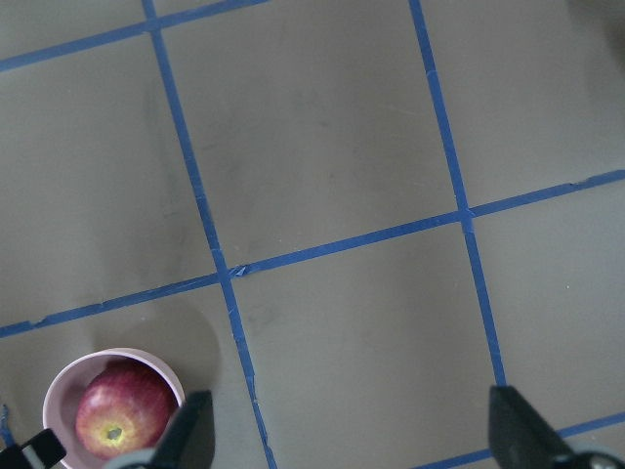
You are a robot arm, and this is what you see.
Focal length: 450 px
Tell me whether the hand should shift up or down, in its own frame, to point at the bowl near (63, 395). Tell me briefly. Shift down.
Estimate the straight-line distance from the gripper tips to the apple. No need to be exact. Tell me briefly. Estimated at 28cm.
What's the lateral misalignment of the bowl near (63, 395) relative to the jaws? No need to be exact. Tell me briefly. 23cm left to line up with the bowl.
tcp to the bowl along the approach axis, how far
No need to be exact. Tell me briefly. Around 22cm forward.
